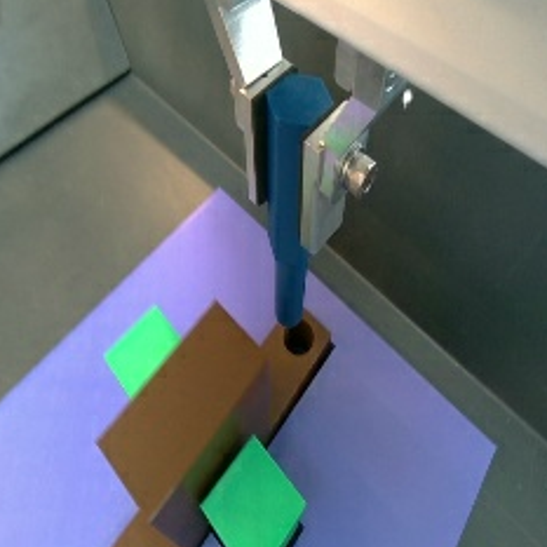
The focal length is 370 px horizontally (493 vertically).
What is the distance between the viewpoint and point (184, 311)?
0.24 m

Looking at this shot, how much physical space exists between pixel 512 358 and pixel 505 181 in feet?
0.32

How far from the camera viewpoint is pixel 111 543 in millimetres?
182

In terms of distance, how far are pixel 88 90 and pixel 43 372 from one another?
29.1cm

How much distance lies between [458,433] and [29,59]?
1.552ft

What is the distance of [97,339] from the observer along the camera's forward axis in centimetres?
23.2

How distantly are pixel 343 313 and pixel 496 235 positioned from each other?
0.11 m

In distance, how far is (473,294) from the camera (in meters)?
0.26

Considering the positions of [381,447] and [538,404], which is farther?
[538,404]

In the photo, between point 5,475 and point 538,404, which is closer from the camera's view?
point 5,475

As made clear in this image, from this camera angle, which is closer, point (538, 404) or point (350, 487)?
point (350, 487)

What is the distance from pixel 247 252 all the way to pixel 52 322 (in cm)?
17.0

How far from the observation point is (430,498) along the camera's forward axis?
0.635 feet

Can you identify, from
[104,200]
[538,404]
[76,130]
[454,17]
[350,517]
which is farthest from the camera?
[76,130]

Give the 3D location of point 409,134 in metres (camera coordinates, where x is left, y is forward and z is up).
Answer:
(-0.095, 0.258, 0.073)

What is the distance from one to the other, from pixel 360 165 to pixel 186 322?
158mm

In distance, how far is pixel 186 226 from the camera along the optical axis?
0.27 m

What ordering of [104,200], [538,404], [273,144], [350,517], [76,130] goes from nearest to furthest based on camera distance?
[273,144] < [350,517] < [538,404] < [104,200] < [76,130]

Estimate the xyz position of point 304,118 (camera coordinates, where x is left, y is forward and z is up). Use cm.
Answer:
(-1.0, 11.6, 3.7)

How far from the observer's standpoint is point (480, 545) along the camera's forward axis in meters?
0.23

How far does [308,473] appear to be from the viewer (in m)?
0.20

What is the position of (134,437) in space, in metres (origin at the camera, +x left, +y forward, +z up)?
(0.049, 0.128, -0.044)

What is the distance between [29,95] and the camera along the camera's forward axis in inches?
15.26
